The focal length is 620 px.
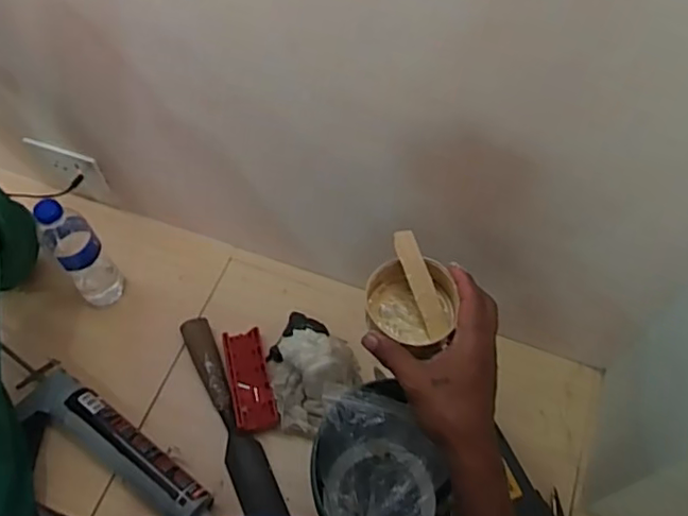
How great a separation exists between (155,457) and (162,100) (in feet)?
1.386

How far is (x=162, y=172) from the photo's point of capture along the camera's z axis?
0.852 metres

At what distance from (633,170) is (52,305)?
30.24 inches

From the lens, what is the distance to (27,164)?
3.134ft

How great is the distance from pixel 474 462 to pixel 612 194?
0.279m

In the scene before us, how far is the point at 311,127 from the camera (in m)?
0.667

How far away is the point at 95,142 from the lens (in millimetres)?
852

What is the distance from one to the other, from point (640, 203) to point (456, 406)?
25.4 centimetres

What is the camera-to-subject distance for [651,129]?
1.637 ft

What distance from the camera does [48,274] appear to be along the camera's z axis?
0.898 meters

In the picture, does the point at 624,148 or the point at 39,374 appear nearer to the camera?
the point at 624,148

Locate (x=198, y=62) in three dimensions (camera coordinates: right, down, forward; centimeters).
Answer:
(-15.2, -20.4, 64.9)

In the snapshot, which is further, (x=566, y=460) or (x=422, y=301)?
(x=566, y=460)

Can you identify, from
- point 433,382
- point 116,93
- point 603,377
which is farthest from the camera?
point 603,377

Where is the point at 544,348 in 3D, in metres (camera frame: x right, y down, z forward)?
(0.268, 0.121, 0.833)

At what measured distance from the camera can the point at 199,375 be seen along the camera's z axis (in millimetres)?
818

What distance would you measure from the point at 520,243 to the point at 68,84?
1.872 feet

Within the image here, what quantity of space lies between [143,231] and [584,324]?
64.6 cm

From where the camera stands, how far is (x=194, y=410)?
805mm

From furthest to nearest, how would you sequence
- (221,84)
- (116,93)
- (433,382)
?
(116,93) > (221,84) > (433,382)

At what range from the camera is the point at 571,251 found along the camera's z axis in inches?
26.60

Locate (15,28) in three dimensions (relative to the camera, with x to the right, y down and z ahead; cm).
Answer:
(-36.5, -25.6, 69.3)

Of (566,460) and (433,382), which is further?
(566,460)
